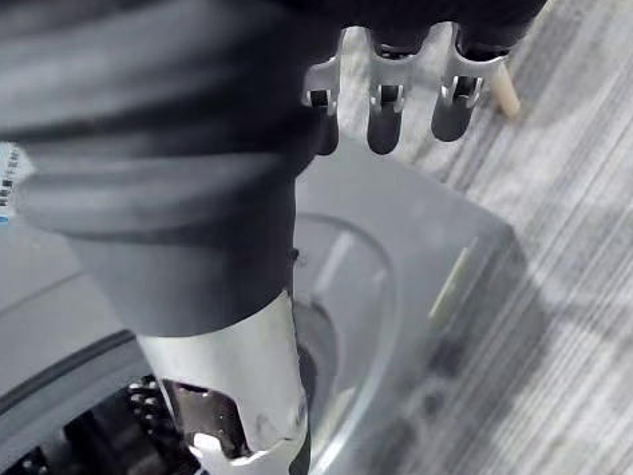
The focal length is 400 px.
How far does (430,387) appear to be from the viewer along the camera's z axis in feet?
2.012

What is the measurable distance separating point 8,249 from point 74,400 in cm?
7.3

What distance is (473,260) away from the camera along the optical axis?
1.738 ft

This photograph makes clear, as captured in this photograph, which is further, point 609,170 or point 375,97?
point 609,170

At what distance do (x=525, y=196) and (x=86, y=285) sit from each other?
1.839 ft

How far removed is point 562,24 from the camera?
54.3cm

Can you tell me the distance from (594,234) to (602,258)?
32 millimetres

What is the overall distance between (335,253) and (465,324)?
1.355ft

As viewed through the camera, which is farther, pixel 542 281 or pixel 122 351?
pixel 542 281

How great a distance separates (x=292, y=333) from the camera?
0.070 metres

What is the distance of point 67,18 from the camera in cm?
4.2

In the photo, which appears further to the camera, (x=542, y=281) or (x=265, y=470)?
(x=542, y=281)

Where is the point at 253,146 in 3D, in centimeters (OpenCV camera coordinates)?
(-0.8, -1.2, 5.3)

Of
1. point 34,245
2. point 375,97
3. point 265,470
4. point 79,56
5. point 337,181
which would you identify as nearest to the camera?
point 79,56

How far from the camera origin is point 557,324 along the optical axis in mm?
520

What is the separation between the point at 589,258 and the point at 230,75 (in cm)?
58.8

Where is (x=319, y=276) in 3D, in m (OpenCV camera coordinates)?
(0.002, 0.024, 0.251)

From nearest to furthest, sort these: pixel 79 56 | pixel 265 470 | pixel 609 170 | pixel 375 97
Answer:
pixel 79 56, pixel 265 470, pixel 375 97, pixel 609 170

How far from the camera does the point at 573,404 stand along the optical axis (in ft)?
1.648

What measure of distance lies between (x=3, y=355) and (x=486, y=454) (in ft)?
2.001

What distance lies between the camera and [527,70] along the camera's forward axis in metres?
0.564

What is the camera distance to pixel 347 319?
309 millimetres

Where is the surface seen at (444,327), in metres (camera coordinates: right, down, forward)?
(0.184, 0.129, 0.570)
